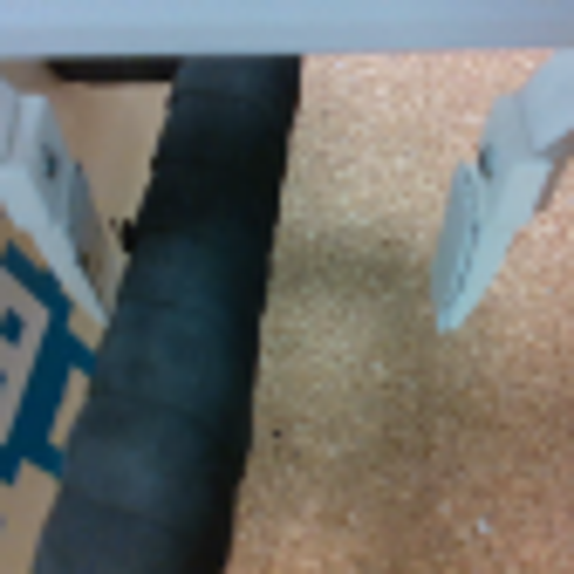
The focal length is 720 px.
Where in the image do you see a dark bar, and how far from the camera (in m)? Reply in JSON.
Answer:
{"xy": [187, 324], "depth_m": 0.128}

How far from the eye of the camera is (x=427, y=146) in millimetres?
319

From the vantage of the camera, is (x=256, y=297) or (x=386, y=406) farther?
(x=386, y=406)

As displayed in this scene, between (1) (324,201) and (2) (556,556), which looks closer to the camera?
(2) (556,556)

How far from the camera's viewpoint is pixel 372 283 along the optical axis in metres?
0.29

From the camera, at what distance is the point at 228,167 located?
144mm

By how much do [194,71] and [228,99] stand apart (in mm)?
14

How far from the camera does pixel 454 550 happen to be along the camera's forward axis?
0.772ft

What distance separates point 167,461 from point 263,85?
0.08 meters

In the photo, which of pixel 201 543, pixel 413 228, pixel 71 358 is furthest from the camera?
pixel 413 228

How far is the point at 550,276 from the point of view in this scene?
0.921 feet

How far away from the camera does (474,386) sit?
263mm

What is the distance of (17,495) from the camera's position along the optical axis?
0.20 meters

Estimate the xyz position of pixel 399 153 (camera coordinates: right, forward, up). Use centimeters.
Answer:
(4.7, 32.0, 6.0)

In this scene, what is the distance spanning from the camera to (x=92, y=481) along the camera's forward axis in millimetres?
116

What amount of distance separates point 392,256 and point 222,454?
0.19 metres

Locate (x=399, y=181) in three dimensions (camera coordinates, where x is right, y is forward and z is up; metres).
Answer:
(0.046, 0.314, 0.047)

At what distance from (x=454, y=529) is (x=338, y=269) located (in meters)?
0.11
